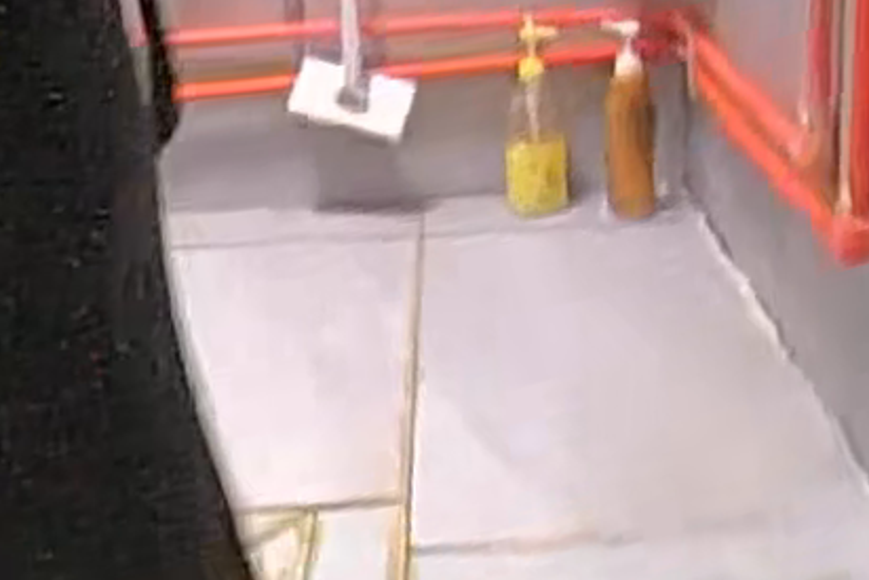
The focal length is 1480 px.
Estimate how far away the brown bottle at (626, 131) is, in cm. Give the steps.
Endpoints: (627, 18), (632, 219)
True span ≈ 24.6 cm
Span in pixels = √((632 - 627)² + (219 - 18)²) = 201 px
Depth = focal length · true span / span in pixels = 1480 · 24.6 / 201 = 181.1 cm
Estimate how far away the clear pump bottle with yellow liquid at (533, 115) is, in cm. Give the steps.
Endpoints: (529, 14), (540, 217)
True span ≈ 25.2 cm
Span in pixels = √((540 - 529)² + (217 - 14)²) = 203 px
Depth = focal length · true span / span in pixels = 1480 · 25.2 / 203 = 183.7 cm
